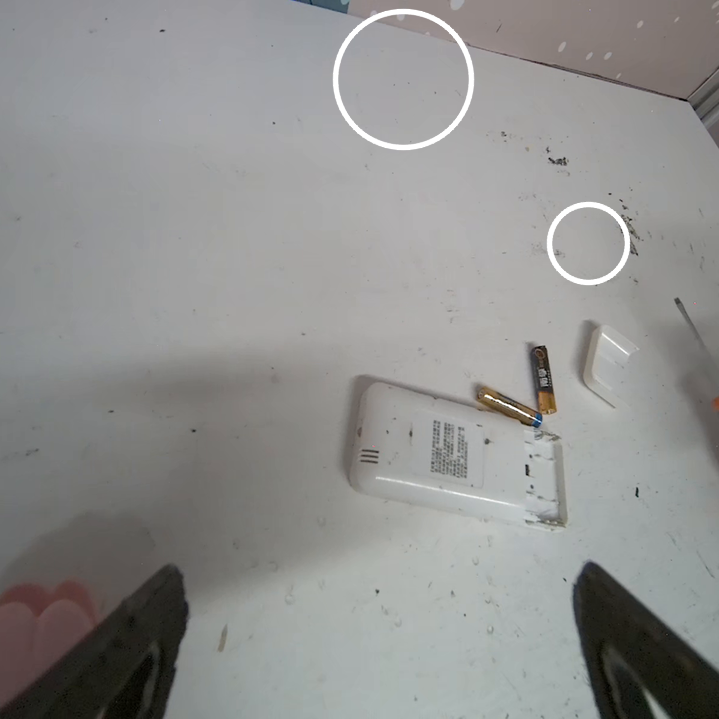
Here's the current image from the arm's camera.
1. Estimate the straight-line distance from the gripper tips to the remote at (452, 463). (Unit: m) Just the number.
0.121
